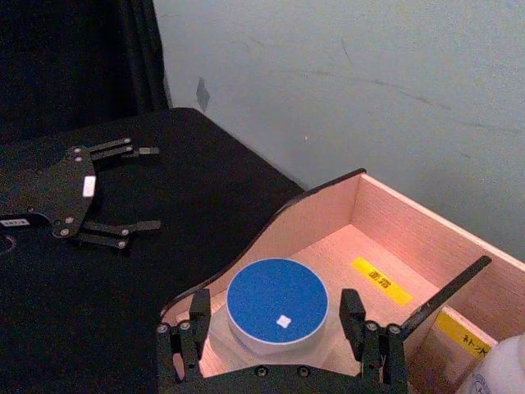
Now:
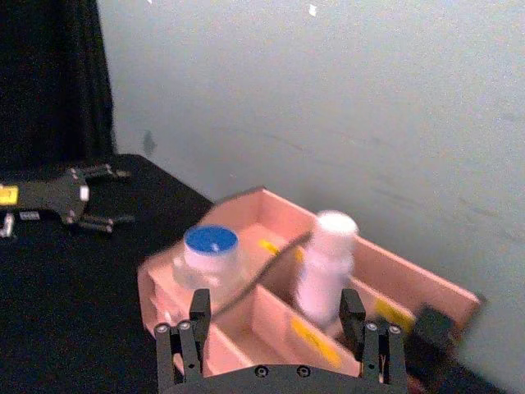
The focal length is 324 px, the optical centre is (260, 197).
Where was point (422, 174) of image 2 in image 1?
out of view
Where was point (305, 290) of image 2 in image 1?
out of view
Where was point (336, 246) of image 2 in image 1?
out of view
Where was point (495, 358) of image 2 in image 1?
out of view
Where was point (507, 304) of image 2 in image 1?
out of view
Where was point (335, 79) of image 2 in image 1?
out of view
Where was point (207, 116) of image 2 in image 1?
[274, 53]
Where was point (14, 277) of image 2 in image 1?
[31, 278]
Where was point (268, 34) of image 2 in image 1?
out of view
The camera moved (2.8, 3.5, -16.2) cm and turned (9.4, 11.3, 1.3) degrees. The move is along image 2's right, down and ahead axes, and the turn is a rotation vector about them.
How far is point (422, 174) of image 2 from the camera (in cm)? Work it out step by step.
Match in image 1: out of view, so can't triangulate
Depth ~ 36.7 cm
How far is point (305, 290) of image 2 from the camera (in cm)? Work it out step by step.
Match in image 1: out of view, so can't triangulate
Depth ~ 28.7 cm
